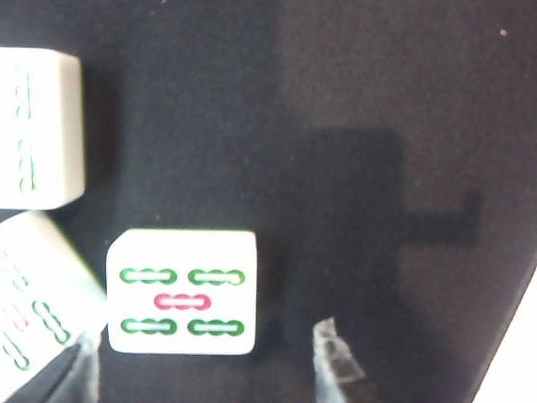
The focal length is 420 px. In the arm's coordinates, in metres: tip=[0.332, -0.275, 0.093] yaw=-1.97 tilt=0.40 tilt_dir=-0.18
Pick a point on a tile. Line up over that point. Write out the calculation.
Tile: at (183, 290)
Going straight down, the gripper lands at: (225, 287)
Offset right in the image ≈ -0.014 m
Offset up in the image ≈ -0.001 m
Image right, in the arm's axes = (cos(yaw), sin(yaw)) = (cos(-1.97), sin(-1.97)) = (-0.389, -0.921)
Image up, in the arm's axes = (-sin(yaw), cos(yaw)) = (0.921, -0.389)
Move = offset right × image right + offset up × image up = -0.014 × (-0.389, -0.921) + (-0.001) × (0.921, -0.389) = (0.005, 0.013) m
New position = tip + move = (0.332, -0.275) + (0.005, 0.013) = (0.337, -0.262) m
Distance to move = √(0.005² + 0.013²) = 0.014 m
Lined up already (within 0.02 m)? 0.014 < 0.02, so yes
